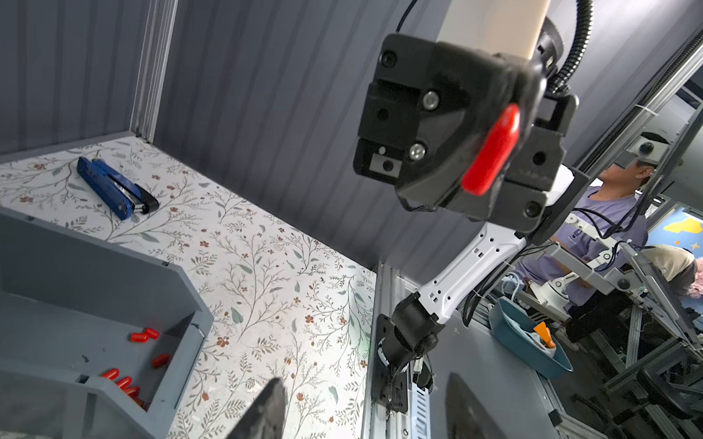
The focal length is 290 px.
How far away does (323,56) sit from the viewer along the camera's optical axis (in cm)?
68.0

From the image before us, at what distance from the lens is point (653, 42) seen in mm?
580

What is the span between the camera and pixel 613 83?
0.617 metres

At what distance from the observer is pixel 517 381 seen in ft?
2.409

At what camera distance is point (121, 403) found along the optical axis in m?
0.255

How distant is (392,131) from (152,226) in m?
0.566

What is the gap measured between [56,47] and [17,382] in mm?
566

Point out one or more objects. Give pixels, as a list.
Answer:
- red sleeve [490, 150]

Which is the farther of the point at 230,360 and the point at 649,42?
the point at 649,42

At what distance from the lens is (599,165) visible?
0.654 metres

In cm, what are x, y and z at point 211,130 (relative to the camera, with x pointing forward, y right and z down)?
(78.6, -37.1, -22.0)

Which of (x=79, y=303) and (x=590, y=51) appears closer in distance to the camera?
(x=79, y=303)

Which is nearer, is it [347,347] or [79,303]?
[79,303]

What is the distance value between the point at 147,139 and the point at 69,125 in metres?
0.191

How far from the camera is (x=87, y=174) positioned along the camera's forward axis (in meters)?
0.553

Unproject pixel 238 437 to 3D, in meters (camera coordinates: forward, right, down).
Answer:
(0.069, -0.027, 0.049)

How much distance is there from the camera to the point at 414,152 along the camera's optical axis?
139mm

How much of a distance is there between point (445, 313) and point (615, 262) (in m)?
0.560
